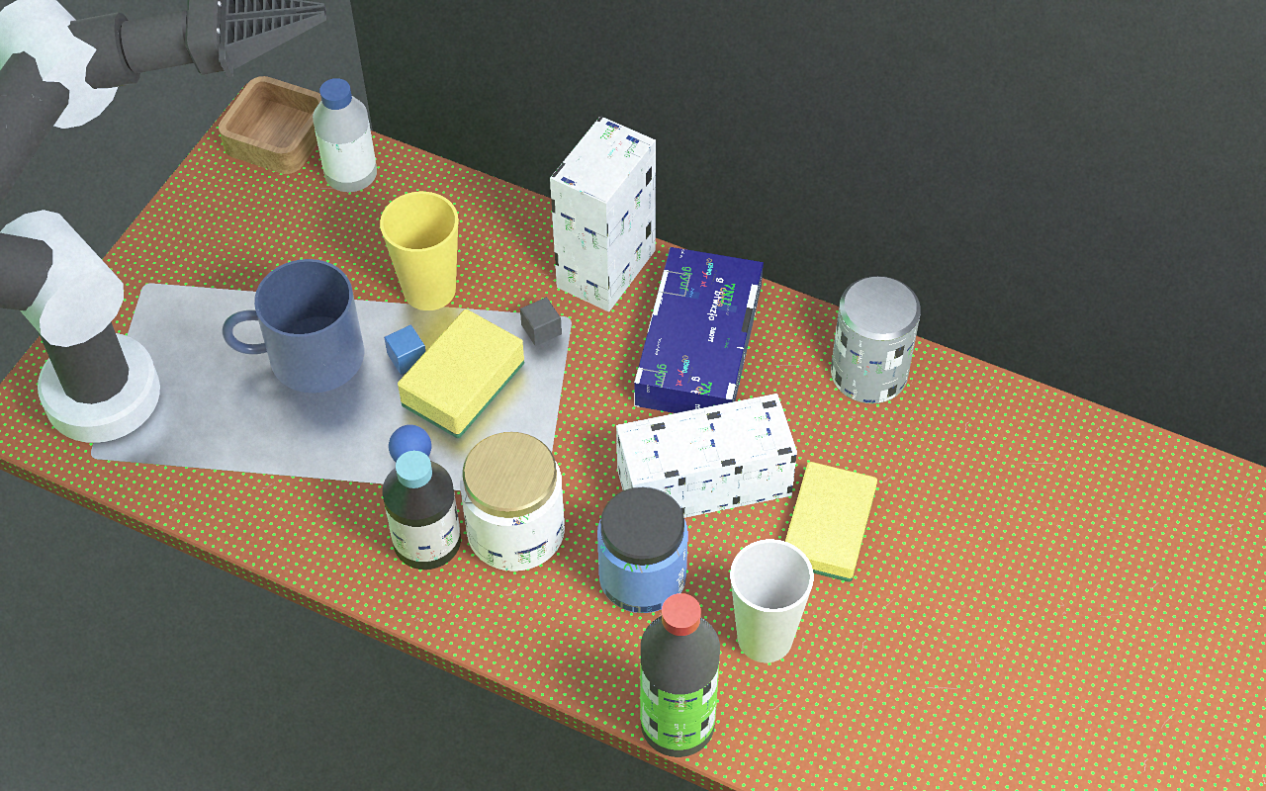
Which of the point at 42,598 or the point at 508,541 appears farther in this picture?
the point at 42,598

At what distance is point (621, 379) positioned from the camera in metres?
1.855

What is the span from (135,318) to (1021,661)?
90.9cm

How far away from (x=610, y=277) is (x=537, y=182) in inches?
20.80

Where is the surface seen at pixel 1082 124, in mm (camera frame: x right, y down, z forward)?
(436, -263, 1874)

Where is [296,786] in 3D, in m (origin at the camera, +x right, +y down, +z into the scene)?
(-0.435, 0.505, 2.493)

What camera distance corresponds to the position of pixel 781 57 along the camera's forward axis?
1.995m

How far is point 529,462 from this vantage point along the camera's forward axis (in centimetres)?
167.7

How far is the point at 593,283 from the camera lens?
1.875 m

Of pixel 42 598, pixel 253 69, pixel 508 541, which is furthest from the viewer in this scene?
pixel 253 69

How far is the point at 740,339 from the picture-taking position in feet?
6.005

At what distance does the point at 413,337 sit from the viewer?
6.061 ft

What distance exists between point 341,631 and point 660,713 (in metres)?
1.129

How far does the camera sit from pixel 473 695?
2.565 metres

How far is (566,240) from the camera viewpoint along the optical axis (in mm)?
1846

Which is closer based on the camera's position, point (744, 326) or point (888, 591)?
point (888, 591)

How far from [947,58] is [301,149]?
26.09 inches

